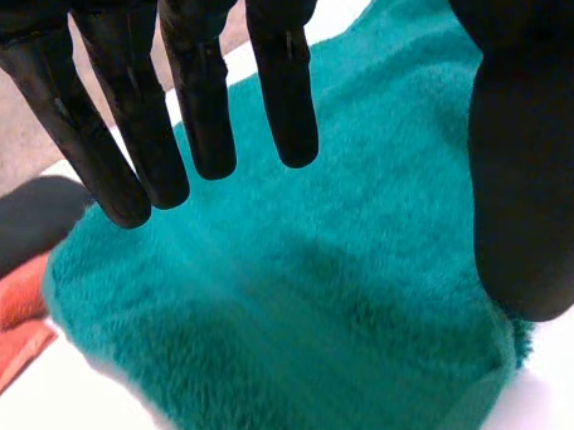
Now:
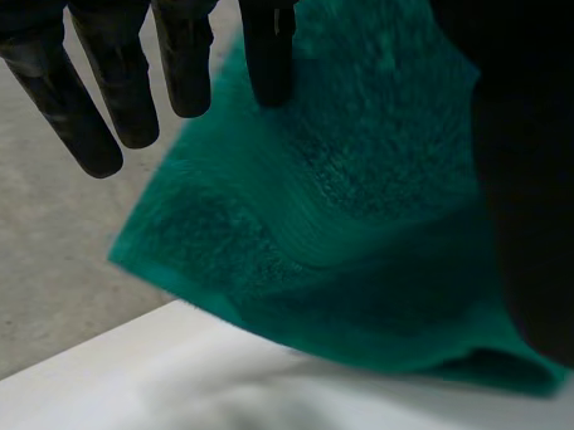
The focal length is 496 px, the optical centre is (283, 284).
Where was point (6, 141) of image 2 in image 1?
out of view
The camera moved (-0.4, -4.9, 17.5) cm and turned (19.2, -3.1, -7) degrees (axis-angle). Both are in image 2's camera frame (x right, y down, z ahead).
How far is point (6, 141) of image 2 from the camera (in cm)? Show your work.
Match in image 1: out of view, so can't triangulate
Depth ≈ 47.8 cm
